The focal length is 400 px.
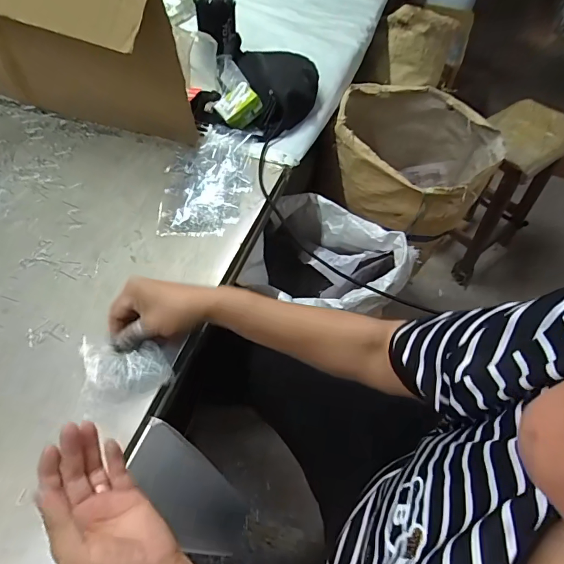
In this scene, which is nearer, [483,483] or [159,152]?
[483,483]

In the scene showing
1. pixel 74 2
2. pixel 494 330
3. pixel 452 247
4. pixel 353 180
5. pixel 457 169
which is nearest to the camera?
pixel 494 330

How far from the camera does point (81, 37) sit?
0.555m

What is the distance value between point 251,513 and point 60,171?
2.927ft

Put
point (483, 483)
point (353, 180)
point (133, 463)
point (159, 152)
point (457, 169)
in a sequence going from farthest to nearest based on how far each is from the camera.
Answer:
1. point (457, 169)
2. point (353, 180)
3. point (159, 152)
4. point (133, 463)
5. point (483, 483)

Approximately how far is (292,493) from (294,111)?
92.7 cm

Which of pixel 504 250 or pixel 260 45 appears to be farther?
pixel 504 250

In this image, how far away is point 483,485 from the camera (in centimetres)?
25.4

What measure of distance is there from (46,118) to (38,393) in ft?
1.904

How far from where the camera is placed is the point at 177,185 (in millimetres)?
649

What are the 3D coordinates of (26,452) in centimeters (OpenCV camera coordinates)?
(-26.0, 17.4, 40.7)

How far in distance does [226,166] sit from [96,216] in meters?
0.220

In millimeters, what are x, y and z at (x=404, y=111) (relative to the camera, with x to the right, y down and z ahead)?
(319, -444, 1041)

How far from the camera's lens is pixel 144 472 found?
422mm

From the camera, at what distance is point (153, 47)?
567 millimetres

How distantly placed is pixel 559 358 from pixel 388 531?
0.182 m

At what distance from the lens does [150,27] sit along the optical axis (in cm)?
54.1

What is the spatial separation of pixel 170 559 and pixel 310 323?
24.7 cm

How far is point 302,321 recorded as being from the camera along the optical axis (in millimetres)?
444

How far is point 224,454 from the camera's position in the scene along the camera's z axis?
41.68 inches

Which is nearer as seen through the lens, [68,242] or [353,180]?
[68,242]

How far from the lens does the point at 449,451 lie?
29.4cm

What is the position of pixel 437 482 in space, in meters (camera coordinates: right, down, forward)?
(0.112, 0.144, 0.286)
